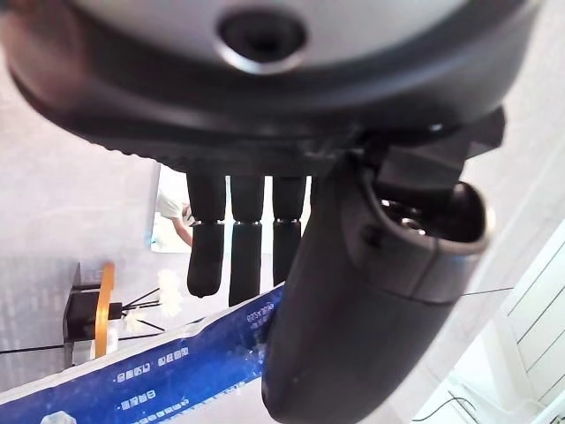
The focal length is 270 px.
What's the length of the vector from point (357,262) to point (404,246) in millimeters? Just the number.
10
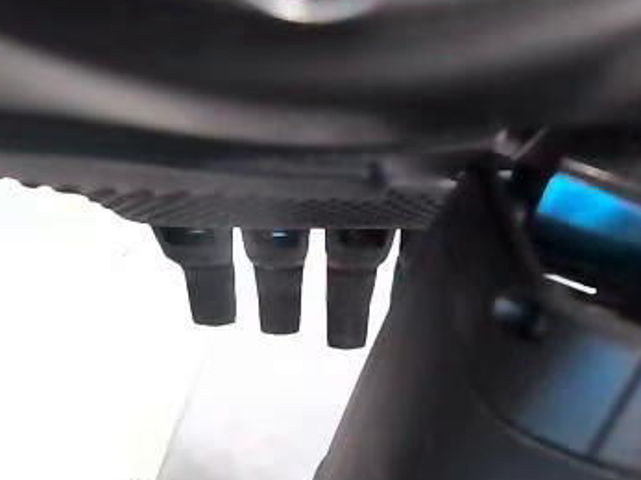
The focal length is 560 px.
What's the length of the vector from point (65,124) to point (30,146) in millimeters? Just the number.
8
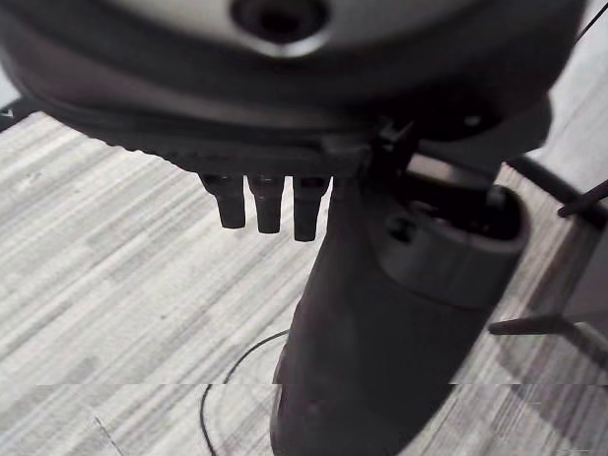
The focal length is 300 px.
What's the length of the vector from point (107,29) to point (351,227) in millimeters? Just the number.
55
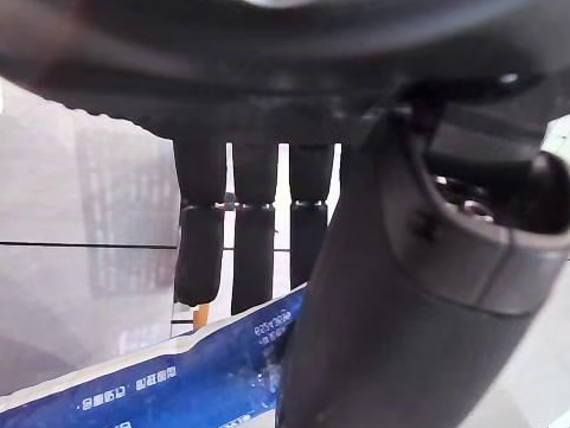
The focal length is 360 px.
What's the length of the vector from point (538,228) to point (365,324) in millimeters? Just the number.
32
